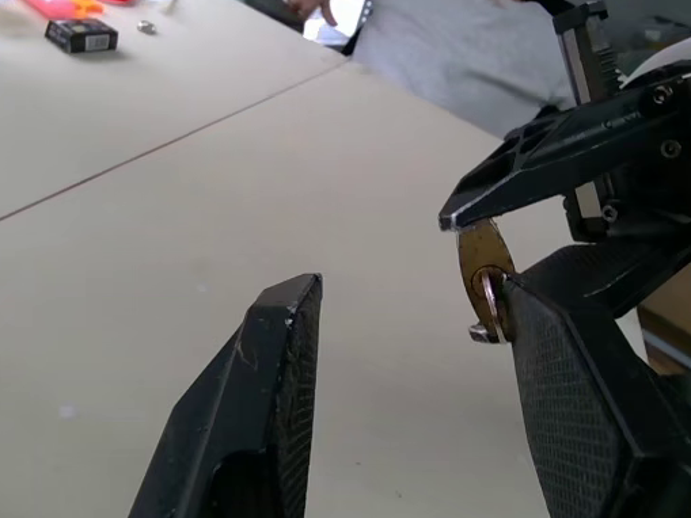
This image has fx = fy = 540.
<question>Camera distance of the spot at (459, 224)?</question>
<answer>about 10.7 cm</answer>
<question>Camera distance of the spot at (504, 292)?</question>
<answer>about 11.1 cm</answer>
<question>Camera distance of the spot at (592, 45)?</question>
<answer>about 15.2 cm</answer>
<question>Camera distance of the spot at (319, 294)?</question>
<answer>about 10.3 cm</answer>
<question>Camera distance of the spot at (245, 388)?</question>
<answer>about 6.6 cm</answer>
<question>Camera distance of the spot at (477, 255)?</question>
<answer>about 11.5 cm</answer>
